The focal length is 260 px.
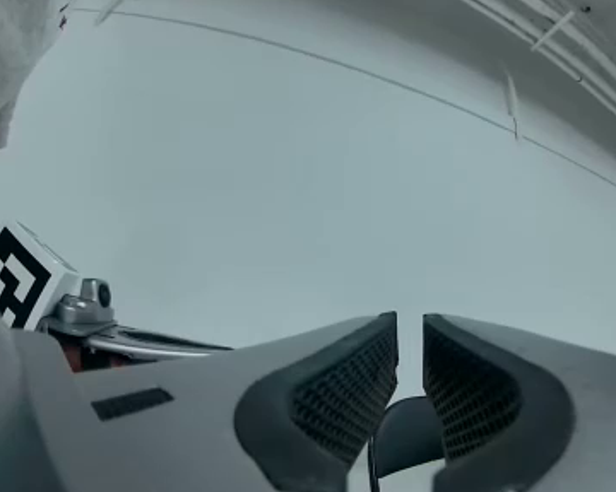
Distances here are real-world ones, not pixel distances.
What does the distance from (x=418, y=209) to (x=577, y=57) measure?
163.7 centimetres

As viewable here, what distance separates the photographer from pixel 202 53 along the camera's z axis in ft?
3.323

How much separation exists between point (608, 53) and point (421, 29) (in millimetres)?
1445

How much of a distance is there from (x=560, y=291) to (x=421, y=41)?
1668 millimetres

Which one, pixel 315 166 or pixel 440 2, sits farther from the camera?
pixel 440 2

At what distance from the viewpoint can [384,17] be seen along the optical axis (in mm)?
1139

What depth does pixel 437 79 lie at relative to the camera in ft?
3.536

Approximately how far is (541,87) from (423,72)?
1.198 metres

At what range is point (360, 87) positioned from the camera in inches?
40.40

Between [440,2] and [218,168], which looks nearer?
[218,168]

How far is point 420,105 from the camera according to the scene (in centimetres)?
103.5

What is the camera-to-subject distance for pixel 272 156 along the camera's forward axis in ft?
3.119

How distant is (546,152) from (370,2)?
1.540 m

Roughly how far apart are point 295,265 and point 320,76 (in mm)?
833

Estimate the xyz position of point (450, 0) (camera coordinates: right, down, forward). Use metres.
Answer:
(1.009, -1.981, 1.258)

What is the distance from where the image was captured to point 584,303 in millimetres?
907

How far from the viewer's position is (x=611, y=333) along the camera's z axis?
0.872 metres

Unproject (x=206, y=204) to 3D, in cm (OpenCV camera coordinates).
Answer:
(-35.3, -13.2, 91.4)

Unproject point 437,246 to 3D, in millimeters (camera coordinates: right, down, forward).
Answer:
(491, 19, 924)

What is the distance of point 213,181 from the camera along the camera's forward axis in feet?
3.037
